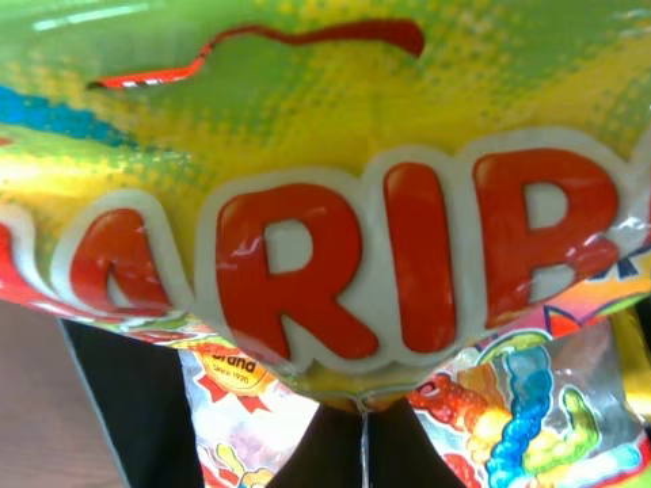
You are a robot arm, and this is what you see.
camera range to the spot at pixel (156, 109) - 0.066 metres
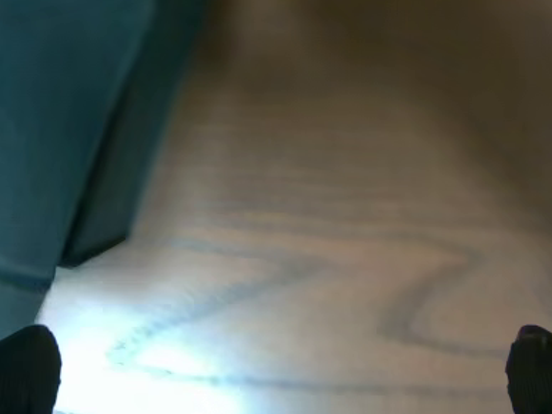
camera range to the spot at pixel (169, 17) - 0.227 metres
